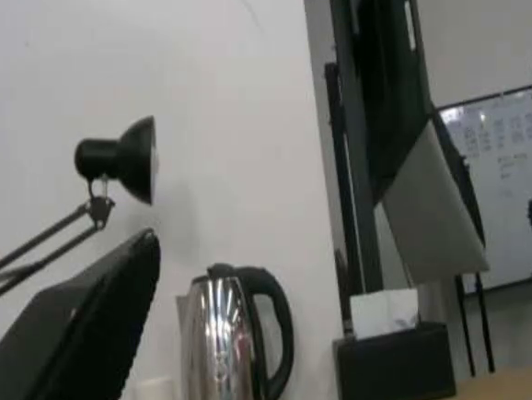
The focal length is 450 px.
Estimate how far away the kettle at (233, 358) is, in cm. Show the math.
True size ~ 19.9 cm
Opposite edges: (182, 358), (293, 358)
Apparent size = 293 - 182 = 111 px
Distance from the camera = focal length * true size / apparent size = 450 * 19.9 / 111 = 80.7 cm
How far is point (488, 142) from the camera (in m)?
2.965
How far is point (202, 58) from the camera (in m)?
0.976
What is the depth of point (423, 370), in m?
0.771
